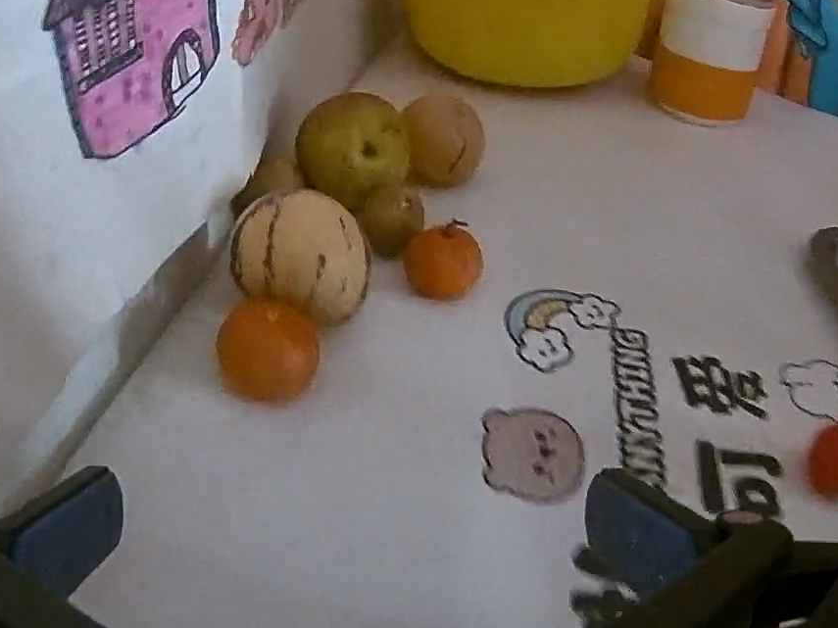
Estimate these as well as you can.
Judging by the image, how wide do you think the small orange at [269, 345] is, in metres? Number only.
0.032

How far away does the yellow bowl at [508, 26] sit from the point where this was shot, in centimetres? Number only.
42.5

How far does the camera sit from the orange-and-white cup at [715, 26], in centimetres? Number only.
42.1

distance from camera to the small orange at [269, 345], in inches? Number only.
8.6

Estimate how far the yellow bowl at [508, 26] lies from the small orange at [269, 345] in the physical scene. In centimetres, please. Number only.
30.1

